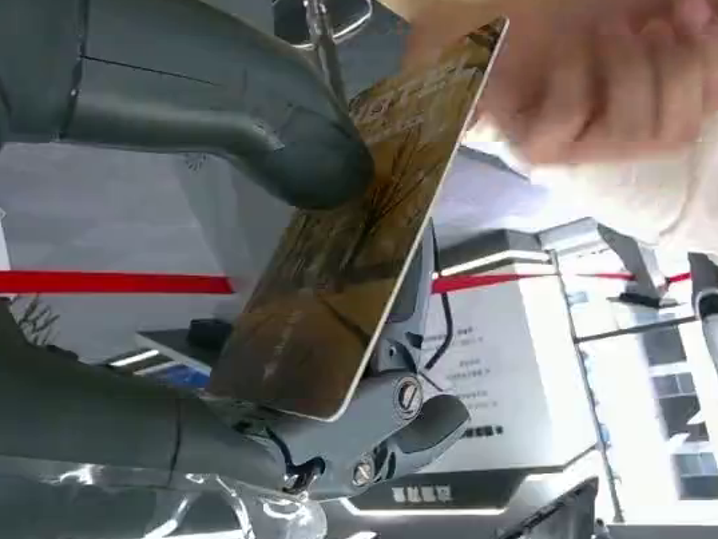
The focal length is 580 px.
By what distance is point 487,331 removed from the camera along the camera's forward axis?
564.3 centimetres

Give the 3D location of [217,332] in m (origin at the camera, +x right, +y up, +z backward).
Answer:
(-0.296, -0.131, -1.199)

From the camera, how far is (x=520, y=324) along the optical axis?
5468 millimetres

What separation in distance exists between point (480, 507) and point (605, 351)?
6.695ft

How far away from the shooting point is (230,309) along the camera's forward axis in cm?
124.5

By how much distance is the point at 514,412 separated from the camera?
539.8 centimetres

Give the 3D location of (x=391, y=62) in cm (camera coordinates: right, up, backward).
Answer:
(12.2, 79.7, -223.0)

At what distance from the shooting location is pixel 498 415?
549.0 cm

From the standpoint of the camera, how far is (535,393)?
530.7 centimetres

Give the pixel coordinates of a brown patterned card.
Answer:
(356, 244)

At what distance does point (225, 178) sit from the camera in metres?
1.26

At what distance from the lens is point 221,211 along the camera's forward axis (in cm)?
127.4
